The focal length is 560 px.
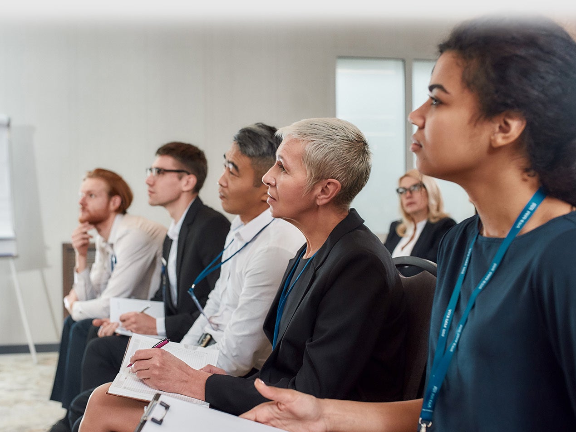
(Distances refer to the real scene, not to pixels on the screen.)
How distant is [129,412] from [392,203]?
4418mm

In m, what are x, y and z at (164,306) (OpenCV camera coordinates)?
(-0.56, 0.41, 2.59)

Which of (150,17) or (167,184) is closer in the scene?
(167,184)

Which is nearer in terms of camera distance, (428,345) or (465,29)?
(465,29)

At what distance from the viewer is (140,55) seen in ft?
17.0

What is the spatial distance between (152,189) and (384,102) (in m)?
3.33

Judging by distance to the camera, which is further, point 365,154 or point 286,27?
point 286,27

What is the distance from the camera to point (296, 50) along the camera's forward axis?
5.38 metres

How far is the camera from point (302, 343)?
4.25 feet

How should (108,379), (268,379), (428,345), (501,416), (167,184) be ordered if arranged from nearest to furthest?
(501,416), (428,345), (268,379), (108,379), (167,184)

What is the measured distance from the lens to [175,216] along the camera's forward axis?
9.50 ft

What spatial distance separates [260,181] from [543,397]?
145 centimetres

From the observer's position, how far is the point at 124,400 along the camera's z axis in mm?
1496

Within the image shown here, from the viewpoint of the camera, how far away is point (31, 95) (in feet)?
16.5

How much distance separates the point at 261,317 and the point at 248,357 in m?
0.13

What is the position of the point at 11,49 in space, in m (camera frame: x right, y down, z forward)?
(-2.44, -1.47, 5.02)

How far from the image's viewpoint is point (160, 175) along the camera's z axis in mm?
2856

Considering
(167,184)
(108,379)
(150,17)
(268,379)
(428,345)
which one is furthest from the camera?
(150,17)

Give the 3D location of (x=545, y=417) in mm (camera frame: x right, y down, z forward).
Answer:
(354, 277, 768)

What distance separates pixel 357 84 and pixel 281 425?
191 inches

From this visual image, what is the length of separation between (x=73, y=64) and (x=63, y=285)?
199cm

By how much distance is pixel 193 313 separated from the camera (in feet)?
8.05

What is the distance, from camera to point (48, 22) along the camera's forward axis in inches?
199
